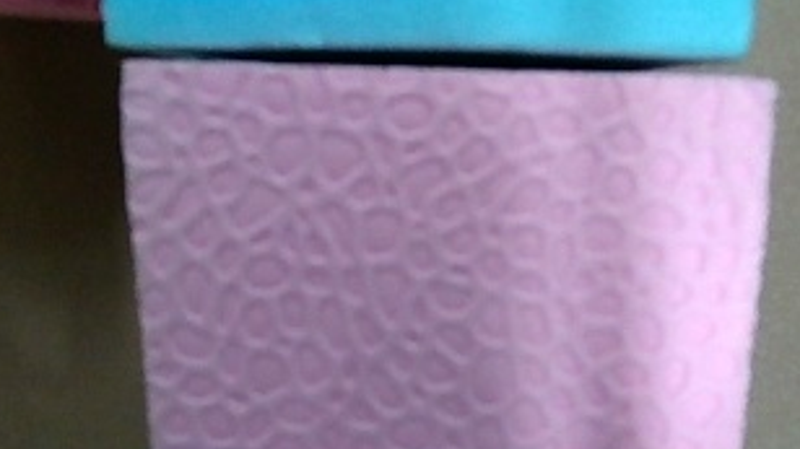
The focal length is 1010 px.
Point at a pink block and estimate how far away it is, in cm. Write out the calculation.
Pixel: (448, 302)
Opposite edges: (147, 353), (747, 368)
Size in pixels = sqrt((747 - 147)**2 + (368 - 353)**2) = 600 px
Physical size ~ 5.8 cm
Distance from the camera = focal length * physical size / size in pixels = 1010 * 5.8 / 600 = 9.8 cm
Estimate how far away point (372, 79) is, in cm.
9.0
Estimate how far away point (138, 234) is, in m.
0.093
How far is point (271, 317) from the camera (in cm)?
9.6
